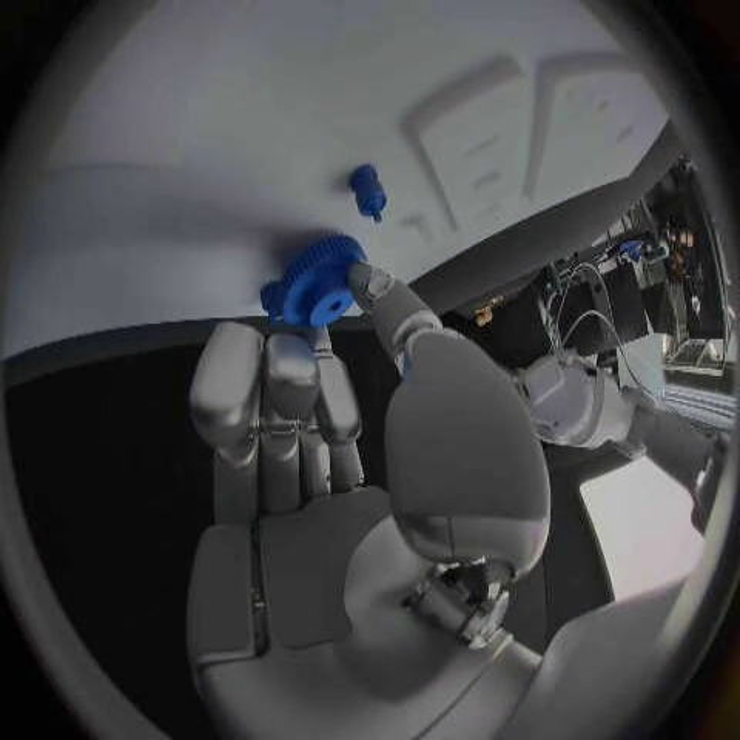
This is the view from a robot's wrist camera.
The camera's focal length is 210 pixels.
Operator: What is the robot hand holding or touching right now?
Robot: It is touching a toothed, gear-like part with its fingertips.
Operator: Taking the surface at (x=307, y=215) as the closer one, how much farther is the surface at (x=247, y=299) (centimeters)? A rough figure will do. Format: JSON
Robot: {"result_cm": 5}
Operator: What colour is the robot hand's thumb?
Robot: The thumb is grey.
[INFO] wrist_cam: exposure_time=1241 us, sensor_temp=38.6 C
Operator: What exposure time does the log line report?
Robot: The log reports an exposure time of 1241 us.
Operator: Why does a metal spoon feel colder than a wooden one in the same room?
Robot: Metal conducts heat away from your hand faster than wood does, so it feels colder.
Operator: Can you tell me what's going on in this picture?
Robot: A grey robot hand, seen through a round fisheye view, is pinching a blue gear-like part near a pale surface where a smaller blue part sits, with cables and equipment in the background.
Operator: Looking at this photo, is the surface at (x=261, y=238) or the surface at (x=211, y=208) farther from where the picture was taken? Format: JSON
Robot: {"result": "surface at (x=261, y=238)"}
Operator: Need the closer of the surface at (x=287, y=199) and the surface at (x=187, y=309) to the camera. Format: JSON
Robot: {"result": "surface at (x=287, y=199)"}
